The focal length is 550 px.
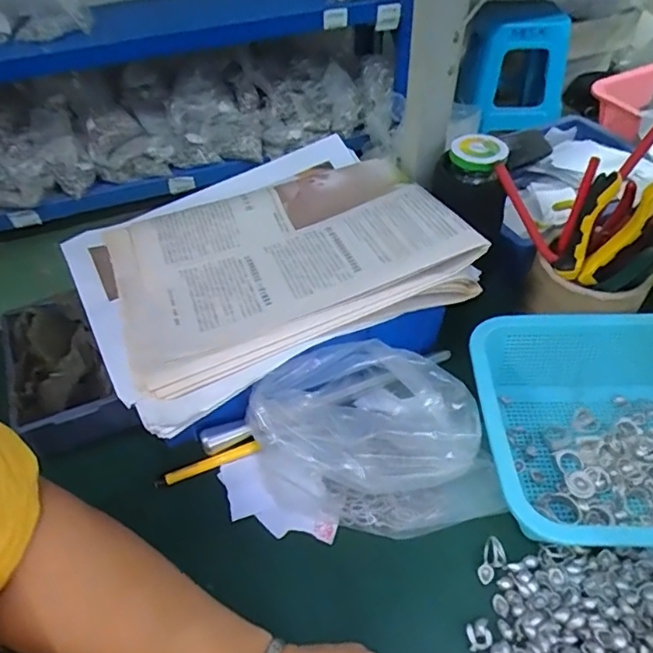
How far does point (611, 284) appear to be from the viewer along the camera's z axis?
44.8 centimetres

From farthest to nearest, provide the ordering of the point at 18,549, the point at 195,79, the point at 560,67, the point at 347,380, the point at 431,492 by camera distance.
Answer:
the point at 195,79, the point at 560,67, the point at 347,380, the point at 431,492, the point at 18,549

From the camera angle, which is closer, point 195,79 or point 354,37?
point 354,37

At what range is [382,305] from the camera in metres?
0.42

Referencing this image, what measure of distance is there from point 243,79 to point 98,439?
2.06 m

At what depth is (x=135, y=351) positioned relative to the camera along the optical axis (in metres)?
0.42

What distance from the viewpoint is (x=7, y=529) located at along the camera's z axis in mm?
277

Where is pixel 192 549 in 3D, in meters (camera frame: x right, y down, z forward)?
(-0.102, 0.169, 0.413)

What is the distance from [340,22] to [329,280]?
156.9cm

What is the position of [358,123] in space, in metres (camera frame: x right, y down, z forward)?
(0.119, -0.747, 2.009)

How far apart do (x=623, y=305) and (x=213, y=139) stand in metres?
2.11

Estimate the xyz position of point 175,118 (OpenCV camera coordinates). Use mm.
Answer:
(-642, -882, 2313)

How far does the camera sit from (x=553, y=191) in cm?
60.2

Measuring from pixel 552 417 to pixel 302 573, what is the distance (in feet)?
0.83

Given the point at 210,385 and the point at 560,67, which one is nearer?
the point at 210,385

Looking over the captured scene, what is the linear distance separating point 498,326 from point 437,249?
0.296 ft

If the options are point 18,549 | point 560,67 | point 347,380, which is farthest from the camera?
point 560,67

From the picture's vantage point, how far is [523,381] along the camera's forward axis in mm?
487

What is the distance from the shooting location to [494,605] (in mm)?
376

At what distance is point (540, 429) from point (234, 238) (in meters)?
0.32

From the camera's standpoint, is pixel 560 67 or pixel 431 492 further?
pixel 560 67

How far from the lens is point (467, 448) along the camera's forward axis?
39.8 centimetres

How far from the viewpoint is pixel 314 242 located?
47.7cm
